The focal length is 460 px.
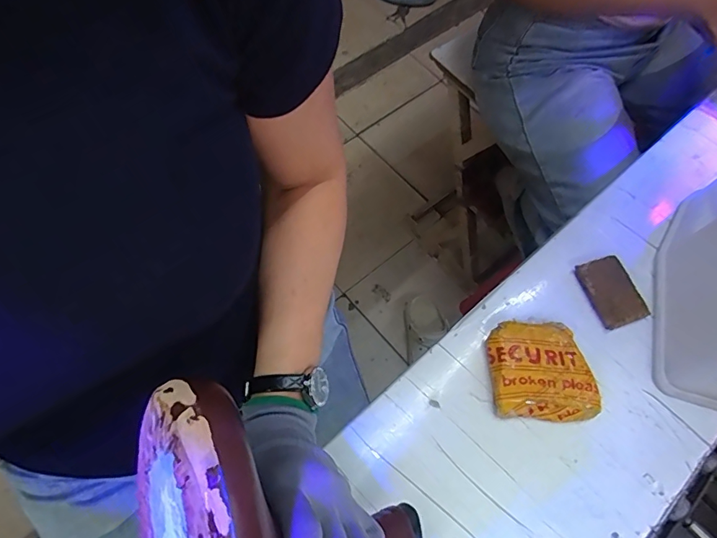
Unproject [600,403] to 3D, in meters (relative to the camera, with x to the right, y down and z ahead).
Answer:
(0.214, 0.118, 0.401)

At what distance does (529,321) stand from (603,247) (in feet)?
0.436

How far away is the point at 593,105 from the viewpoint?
65.9 centimetres

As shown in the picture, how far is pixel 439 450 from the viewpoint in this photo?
15.62 inches

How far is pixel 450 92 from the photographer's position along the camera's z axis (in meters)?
1.636

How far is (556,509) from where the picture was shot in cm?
38.0

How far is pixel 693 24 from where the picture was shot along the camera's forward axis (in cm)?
71.1

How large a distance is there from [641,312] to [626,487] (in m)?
0.162

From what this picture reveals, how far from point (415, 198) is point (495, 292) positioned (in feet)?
3.300

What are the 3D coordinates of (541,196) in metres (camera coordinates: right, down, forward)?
(0.287, -0.114, 0.715)

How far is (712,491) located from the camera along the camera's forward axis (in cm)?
43.2

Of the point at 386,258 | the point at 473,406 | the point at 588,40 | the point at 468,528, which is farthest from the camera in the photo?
the point at 386,258

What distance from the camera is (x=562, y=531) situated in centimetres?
37.4

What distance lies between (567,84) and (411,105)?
3.783ft

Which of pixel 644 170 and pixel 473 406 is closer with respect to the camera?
pixel 473 406

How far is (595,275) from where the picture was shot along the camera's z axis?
46.3cm

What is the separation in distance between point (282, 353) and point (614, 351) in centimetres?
31.7

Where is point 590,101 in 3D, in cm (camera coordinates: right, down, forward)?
(34.0, -24.4, 66.4)

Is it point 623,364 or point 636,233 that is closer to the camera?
point 623,364

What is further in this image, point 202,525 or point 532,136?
point 532,136

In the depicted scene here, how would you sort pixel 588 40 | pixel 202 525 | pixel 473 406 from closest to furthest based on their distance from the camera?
pixel 202 525, pixel 473 406, pixel 588 40

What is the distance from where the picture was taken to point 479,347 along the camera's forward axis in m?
0.434

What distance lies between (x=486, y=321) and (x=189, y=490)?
32.4 centimetres
